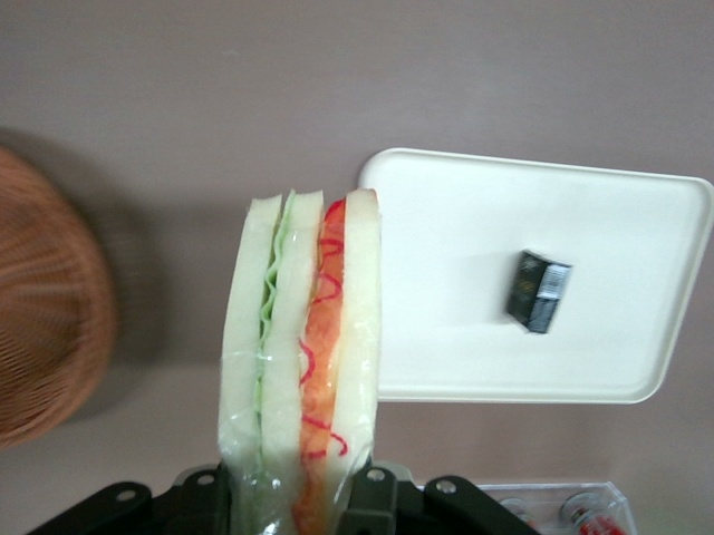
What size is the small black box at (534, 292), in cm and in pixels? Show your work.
Real size ≈ 6.7 cm
Edges: (523, 325), (546, 260)
Size in the image = √((546 − 523)² + (325 − 260)²) = 69 px
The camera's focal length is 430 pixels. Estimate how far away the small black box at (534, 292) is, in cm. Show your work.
Depth = focal length × real size / size in the image = 430 × 6.7 / 69 = 41.8 cm
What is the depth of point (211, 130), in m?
0.390
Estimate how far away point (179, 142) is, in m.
0.390
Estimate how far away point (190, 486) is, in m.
0.108
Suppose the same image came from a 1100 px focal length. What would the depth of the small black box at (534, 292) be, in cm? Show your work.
Depth = focal length × real size / size in the image = 1100 × 6.7 / 69 = 106.8 cm
